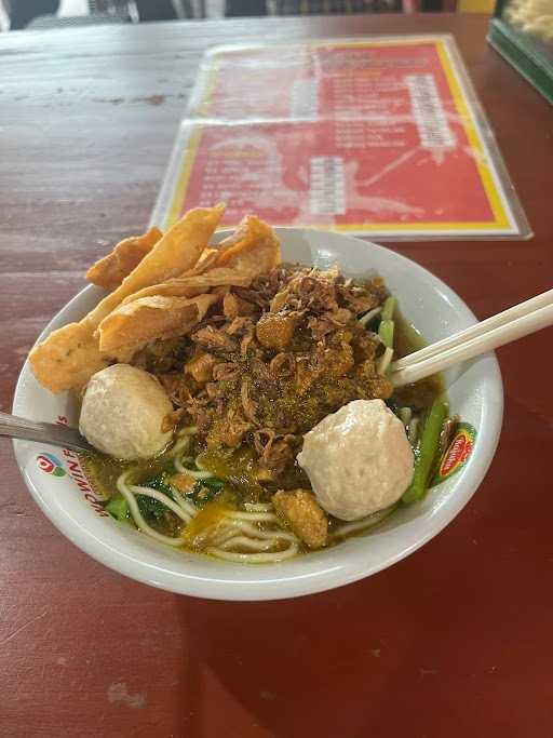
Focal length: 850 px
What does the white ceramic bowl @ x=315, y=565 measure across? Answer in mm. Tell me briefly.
170 mm wide.
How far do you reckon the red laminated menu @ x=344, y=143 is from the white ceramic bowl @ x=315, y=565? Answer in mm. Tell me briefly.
Best guess: 396 mm.
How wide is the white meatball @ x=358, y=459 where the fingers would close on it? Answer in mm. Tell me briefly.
About 43 mm across.
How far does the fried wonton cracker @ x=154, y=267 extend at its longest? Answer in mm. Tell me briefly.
Best guess, 111 mm.
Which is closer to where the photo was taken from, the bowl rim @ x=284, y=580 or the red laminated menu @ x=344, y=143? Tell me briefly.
The bowl rim is the nearer one.
